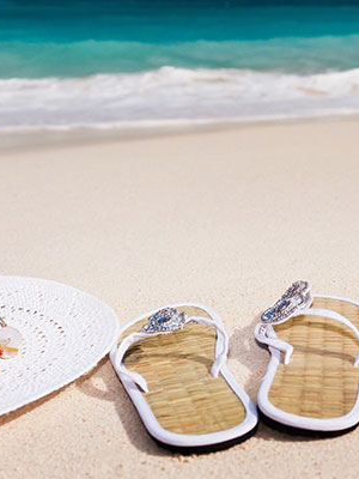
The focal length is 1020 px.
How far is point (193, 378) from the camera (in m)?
0.810
